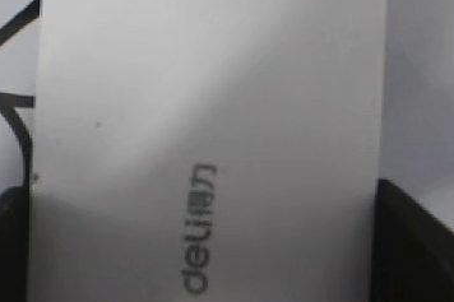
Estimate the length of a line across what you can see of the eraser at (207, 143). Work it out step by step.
Actual span ≈ 5.9 cm
Edges: (33, 136), (378, 150)
Apparent span = √((378 - 33)² + (150 - 136)²) = 345 px
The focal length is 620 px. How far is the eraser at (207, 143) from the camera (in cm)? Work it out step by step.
Depth = focal length · actual span / apparent span = 620 · 5.9 / 345 = 10.6 cm
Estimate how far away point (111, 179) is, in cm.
10.6
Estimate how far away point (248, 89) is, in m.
0.105
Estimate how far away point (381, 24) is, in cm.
10.7
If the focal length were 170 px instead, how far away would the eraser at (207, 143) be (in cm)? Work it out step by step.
Depth = focal length · actual span / apparent span = 170 · 5.9 / 345 = 2.9 cm
